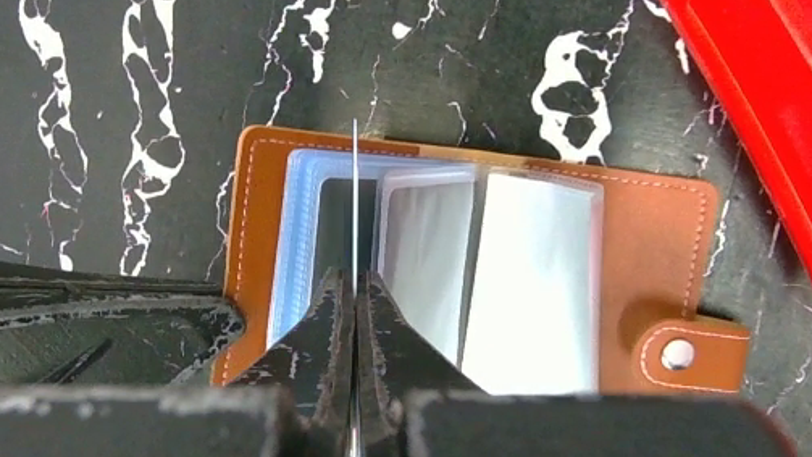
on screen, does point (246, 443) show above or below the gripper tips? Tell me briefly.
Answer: Point (246, 443) appears below the gripper tips in the picture.
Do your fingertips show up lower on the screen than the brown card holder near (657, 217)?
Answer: Yes.
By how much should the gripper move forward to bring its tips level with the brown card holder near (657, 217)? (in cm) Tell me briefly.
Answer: Roughly 3.9 centimeters ahead of the tips.
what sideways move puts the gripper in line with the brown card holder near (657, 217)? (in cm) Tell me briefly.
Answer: My estimate is 9.1 centimeters right.
